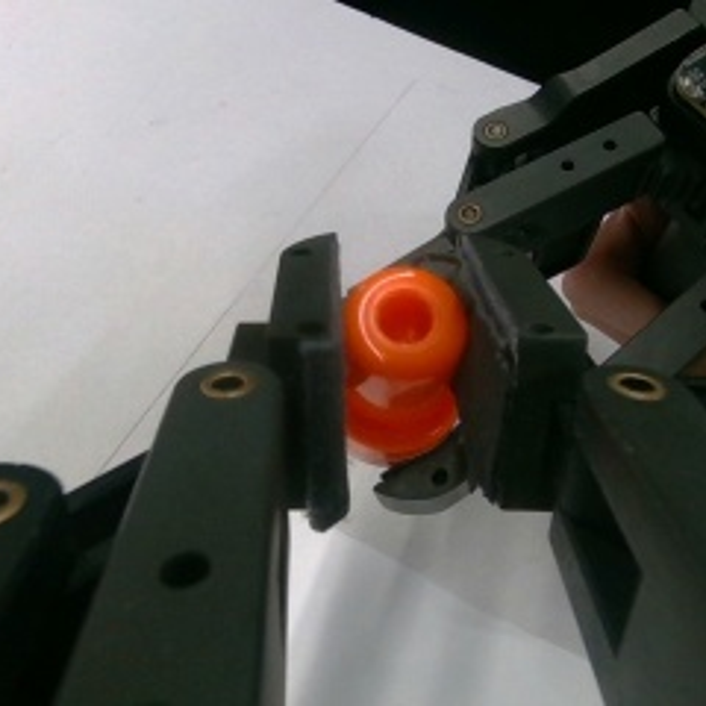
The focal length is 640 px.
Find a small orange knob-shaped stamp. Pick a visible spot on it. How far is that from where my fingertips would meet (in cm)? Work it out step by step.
Where the fingertips would meet: at (381, 325), depth ≈ 10.8 cm
Small orange knob-shaped stamp: at (401, 307), depth ≈ 10.5 cm
Ahead = object depth - fingertip depth = 10.5 - 10.8 = -0.3 cm
Right of the fingertips ≈ 0.3 cm
Down from the fingertips ≈ -0.3 cm
Distance = √(ahead² + right² + down²) = √((-0.3)² + 0.3² + (-0.3)²) = 0.5 cm
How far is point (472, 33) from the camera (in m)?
0.484
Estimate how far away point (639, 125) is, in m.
0.136
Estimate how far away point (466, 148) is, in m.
0.345
